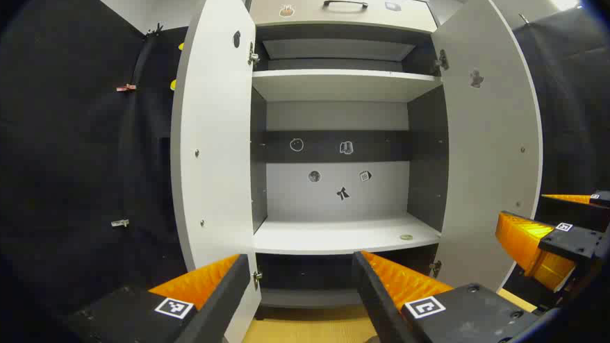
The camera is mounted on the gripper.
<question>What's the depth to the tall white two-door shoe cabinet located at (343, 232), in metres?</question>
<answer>Approximately 0.581 metres.</answer>
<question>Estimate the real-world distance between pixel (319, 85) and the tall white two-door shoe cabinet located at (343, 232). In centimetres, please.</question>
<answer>Roughly 46.0 centimetres in a straight line.</answer>
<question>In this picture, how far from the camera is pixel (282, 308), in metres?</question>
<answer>Around 0.591 metres.</answer>
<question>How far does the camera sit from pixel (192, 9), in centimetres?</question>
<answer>Looks like 85.3 centimetres.</answer>
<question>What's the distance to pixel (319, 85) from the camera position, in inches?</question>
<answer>Pixel (319, 85) sits about 22.0 inches away.</answer>
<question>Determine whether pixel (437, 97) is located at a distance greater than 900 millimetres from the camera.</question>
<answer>Nope</answer>
